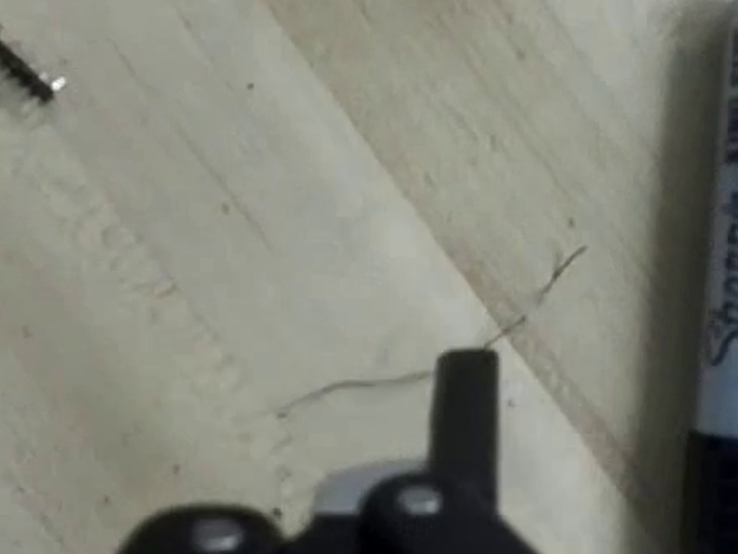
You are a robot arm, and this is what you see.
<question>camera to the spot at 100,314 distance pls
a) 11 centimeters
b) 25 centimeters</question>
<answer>b)</answer>
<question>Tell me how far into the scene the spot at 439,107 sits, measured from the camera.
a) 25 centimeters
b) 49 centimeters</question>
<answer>a)</answer>
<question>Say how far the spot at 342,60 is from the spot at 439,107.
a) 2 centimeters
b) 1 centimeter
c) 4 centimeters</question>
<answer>a)</answer>
